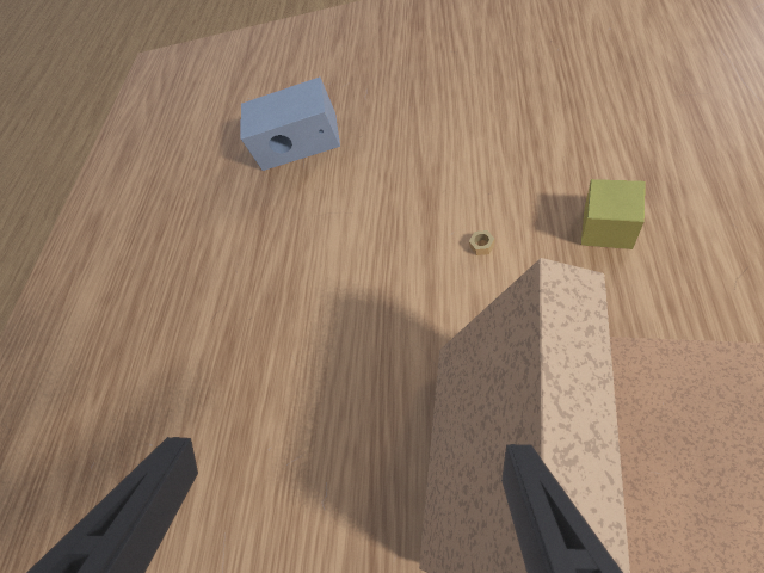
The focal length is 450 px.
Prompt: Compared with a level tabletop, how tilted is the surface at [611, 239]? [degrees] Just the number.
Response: 90

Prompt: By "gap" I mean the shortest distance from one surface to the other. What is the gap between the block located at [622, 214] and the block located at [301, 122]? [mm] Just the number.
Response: 226

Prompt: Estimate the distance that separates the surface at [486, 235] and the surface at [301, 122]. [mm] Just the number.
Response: 196

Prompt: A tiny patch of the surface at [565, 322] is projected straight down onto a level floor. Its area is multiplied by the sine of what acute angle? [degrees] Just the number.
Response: 64

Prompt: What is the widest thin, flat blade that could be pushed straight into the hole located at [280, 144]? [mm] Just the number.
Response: 21

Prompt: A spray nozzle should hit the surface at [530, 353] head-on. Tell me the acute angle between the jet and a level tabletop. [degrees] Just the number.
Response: 26

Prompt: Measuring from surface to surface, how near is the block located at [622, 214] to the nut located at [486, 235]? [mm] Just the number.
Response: 59

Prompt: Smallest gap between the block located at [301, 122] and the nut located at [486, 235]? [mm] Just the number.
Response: 171

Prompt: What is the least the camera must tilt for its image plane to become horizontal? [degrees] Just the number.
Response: 32

